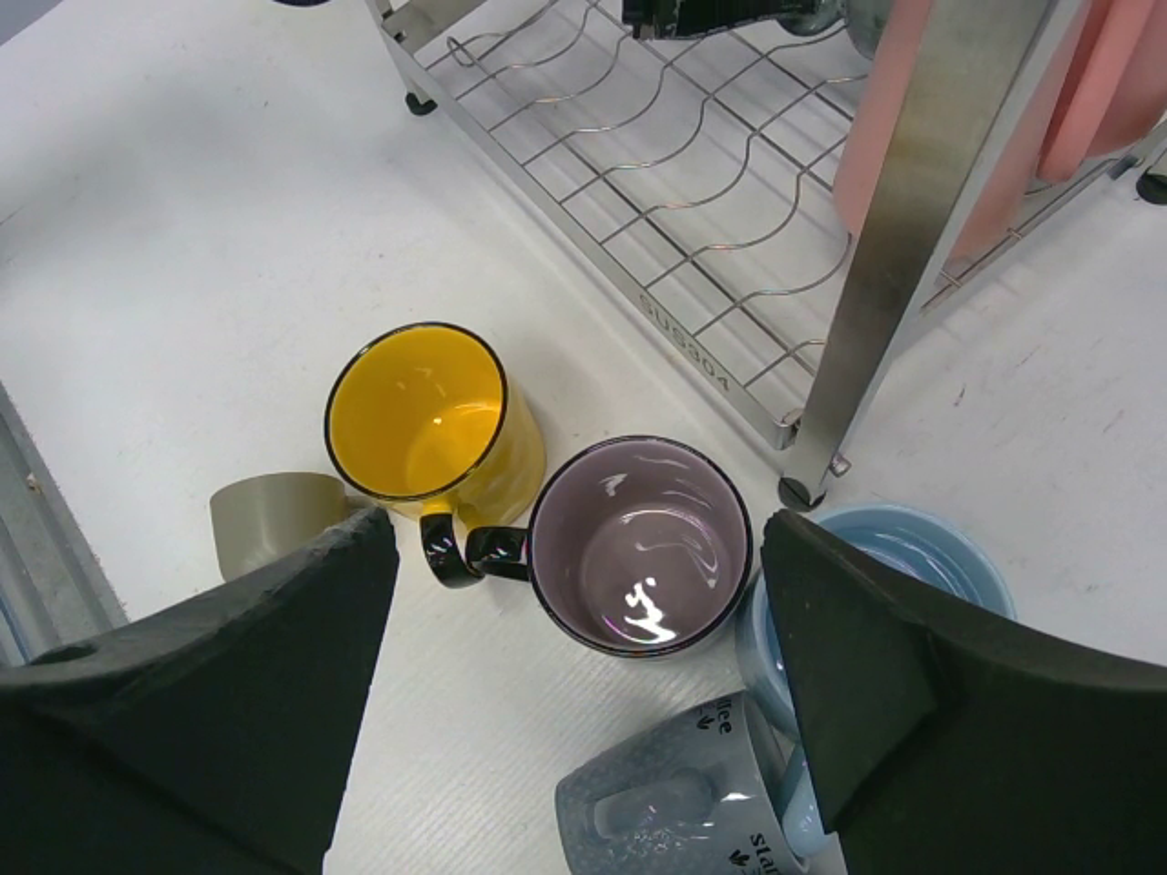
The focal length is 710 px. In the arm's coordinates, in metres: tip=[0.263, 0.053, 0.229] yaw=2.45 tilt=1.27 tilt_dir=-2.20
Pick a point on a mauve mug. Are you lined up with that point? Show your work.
Mauve mug: at (633, 551)
Where the gripper would land if it went straight down: (665, 639)
Offset right in the image: about -0.014 m
Offset up in the image: about 0.042 m
Image right, in the arm's axes = (cos(yaw), sin(yaw)) = (cos(2.45), sin(2.45)) = (-0.770, 0.638)
Image up, in the arm's axes = (-sin(yaw), cos(yaw)) = (-0.638, -0.770)
Move = offset right * image right + offset up * image up = -0.014 * (-0.770, 0.638) + 0.042 * (-0.638, -0.770) = (-0.016, -0.041) m
Target = tip + move = (0.263, 0.053) + (-0.016, -0.041) = (0.247, 0.012) m
Distance to move = sqrt((-0.016)^2 + (-0.041)^2) = 0.044 m
Lined up (within 0.02 m)? 0.044 >= 0.02, so no
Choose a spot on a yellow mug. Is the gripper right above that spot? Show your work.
Yellow mug: at (431, 429)
Where the gripper would land if it went straight down: (665, 639)
Offset right in the image: about -0.128 m
Offset up in the image: about 0.116 m
Image right, in the arm's axes = (cos(yaw), sin(yaw)) = (cos(2.45), sin(2.45)) = (-0.770, 0.638)
Image up, in the arm's axes = (-sin(yaw), cos(yaw)) = (-0.638, -0.770)
Move = offset right * image right + offset up * image up = -0.128 * (-0.770, 0.638) + 0.116 * (-0.638, -0.770) = (0.025, -0.171) m
Target = tip + move = (0.263, 0.053) + (0.025, -0.171) = (0.288, -0.118) m
Distance to move = sqrt(0.025^2 + (-0.171)^2) = 0.173 m
Lined up (within 0.02 m)? 0.173 >= 0.02, so no
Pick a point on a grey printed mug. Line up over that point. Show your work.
Grey printed mug: at (682, 801)
Where the gripper would land if it went straight down: (665, 639)
Offset right in the image: about 0.010 m
Offset up in the image: about -0.065 m
Image right, in the arm's axes = (cos(yaw), sin(yaw)) = (cos(2.45), sin(2.45)) = (-0.770, 0.638)
Image up, in the arm's axes = (-sin(yaw), cos(yaw)) = (-0.638, -0.770)
Move = offset right * image right + offset up * image up = 0.010 * (-0.770, 0.638) + (-0.065) * (-0.638, -0.770) = (0.034, 0.056) m
Target = tip + move = (0.263, 0.053) + (0.034, 0.056) = (0.297, 0.109) m
Distance to move = sqrt(0.034^2 + 0.056^2) = 0.066 m
Lined up before the move (within 0.02 m)? 0.066 >= 0.02, so no
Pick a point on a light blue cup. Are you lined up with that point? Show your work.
Light blue cup: at (914, 542)
Where the gripper would land if it went straight down: (665, 639)
Offset right in the image: about 0.101 m
Offset up in the image: about 0.027 m
Image right, in the arm's axes = (cos(yaw), sin(yaw)) = (cos(2.45), sin(2.45)) = (-0.770, 0.638)
Image up, in the arm's axes = (-sin(yaw), cos(yaw)) = (-0.638, -0.770)
Move = offset right * image right + offset up * image up = 0.101 * (-0.770, 0.638) + 0.027 * (-0.638, -0.770) = (-0.095, 0.044) m
Target = tip + move = (0.263, 0.053) + (-0.095, 0.044) = (0.168, 0.097) m
Distance to move = sqrt((-0.095)^2 + 0.044^2) = 0.105 m
Lined up (within 0.02 m)? 0.105 >= 0.02, so no
